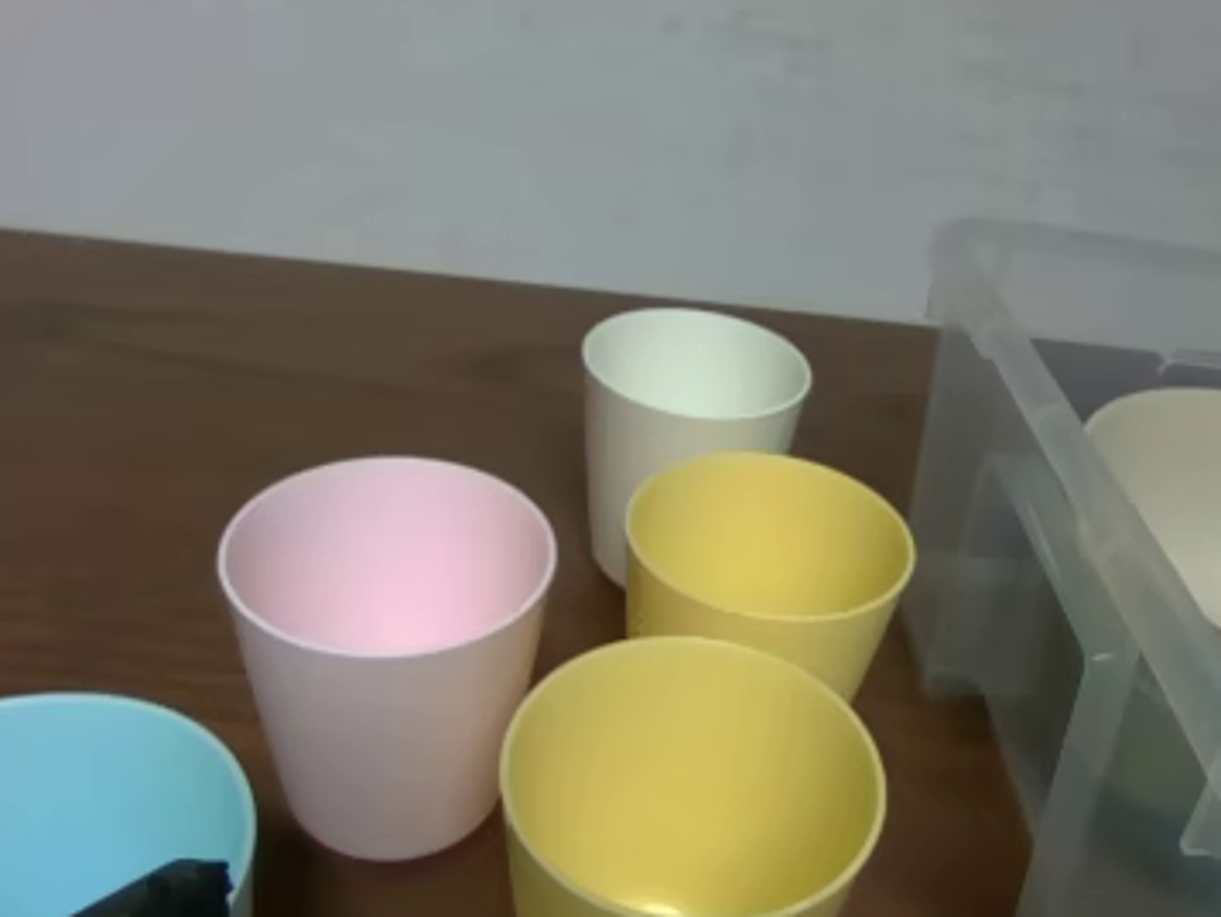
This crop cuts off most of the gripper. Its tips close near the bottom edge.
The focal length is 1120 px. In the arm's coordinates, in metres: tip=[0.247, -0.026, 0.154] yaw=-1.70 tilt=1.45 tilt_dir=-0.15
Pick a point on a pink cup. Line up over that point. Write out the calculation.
Pink cup: at (384, 556)
Going straight down, the gripper lands: below the picture
Offset right in the picture: about -0.078 m
Offset up in the picture: about 0.180 m
Picture right, in the arm's axes = (cos(yaw), sin(yaw)) = (cos(-1.70), sin(-1.70)) = (-0.129, -0.992)
Picture up, in the arm's axes = (-sin(yaw), cos(yaw)) = (0.992, -0.129)
Move = offset right * picture right + offset up * picture up = -0.078 * (-0.129, -0.992) + 0.180 * (0.992, -0.129) = (0.189, 0.054) m
Goal = tip + move = (0.247, -0.026) + (0.189, 0.054) = (0.436, 0.028) m
Length of the move = sqrt(0.189^2 + 0.054^2) = 0.197 m
Lined up before moving (within 0.02 m)? 0.197 >= 0.02, so no
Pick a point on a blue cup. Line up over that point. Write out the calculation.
Blue cup: at (11, 805)
Going straight down, the gripper lands: below the picture
Offset right in the picture: about -0.122 m
Offset up in the picture: about 0.084 m
Picture right, in the arm's axes = (cos(yaw), sin(yaw)) = (cos(-1.70), sin(-1.70)) = (-0.129, -0.992)
Picture up, in the arm's axes = (-sin(yaw), cos(yaw)) = (0.992, -0.129)
Move = offset right * picture right + offset up * picture up = -0.122 * (-0.129, -0.992) + 0.084 * (0.992, -0.129) = (0.099, 0.110) m
Goal = tip + move = (0.247, -0.026) + (0.099, 0.110) = (0.346, 0.084) m
Length of the move = sqrt(0.099^2 + 0.110^2) = 0.148 m
Lined up before moving (within 0.02 m)? 0.148 >= 0.02, so no
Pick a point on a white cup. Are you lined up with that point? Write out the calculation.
White cup: at (696, 378)
Going straight down, the gripper lands: below the picture
Offset right in the picture: about -0.002 m
Offset up in the picture: about 0.293 m
Picture right, in the arm's axes = (cos(yaw), sin(yaw)) = (cos(-1.70), sin(-1.70)) = (-0.129, -0.992)
Picture up, in the arm's axes = (-sin(yaw), cos(yaw)) = (0.992, -0.129)
Move = offset right * picture right + offset up * picture up = -0.002 * (-0.129, -0.992) + 0.293 * (0.992, -0.129) = (0.291, -0.036) m
Goal = tip + move = (0.247, -0.026) + (0.291, -0.036) = (0.538, -0.062) m
Length of the move = sqrt(0.291^2 + (-0.036)^2) = 0.293 m
Lined up (within 0.02 m)? 0.293 >= 0.02, so no
